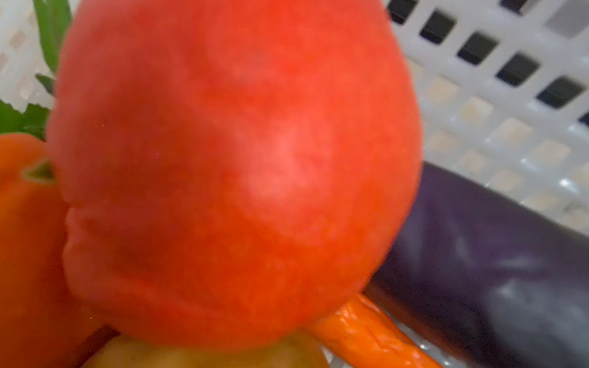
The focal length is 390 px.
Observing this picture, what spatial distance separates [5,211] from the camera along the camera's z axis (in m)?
0.073

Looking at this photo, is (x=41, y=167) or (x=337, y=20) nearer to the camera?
(x=337, y=20)

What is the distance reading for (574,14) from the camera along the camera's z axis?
0.105m

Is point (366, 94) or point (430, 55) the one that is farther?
point (430, 55)

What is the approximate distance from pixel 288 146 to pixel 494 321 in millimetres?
85

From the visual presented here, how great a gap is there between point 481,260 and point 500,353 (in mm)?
23

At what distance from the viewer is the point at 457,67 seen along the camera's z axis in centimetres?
12.1

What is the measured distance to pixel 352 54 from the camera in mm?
56

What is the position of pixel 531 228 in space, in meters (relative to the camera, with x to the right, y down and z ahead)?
(0.056, 0.012, 0.116)

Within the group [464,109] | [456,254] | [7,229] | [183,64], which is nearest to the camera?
[183,64]

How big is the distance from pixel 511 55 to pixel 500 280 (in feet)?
0.168

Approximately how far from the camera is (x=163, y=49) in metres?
0.049

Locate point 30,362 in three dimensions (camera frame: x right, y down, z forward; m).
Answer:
(-0.059, 0.038, 0.072)

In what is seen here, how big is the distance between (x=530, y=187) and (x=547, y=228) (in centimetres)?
2.0

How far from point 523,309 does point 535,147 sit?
0.137 feet

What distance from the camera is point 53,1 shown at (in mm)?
125

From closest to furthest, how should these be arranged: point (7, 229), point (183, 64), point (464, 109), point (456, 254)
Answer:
point (183, 64) → point (7, 229) → point (456, 254) → point (464, 109)

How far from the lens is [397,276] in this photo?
11.3 cm

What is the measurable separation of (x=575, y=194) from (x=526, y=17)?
51 millimetres

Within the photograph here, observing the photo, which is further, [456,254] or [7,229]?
[456,254]

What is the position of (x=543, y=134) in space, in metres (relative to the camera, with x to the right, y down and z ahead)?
(0.061, -0.011, 0.123)

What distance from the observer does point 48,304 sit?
73 mm

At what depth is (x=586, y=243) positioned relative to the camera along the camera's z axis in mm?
120
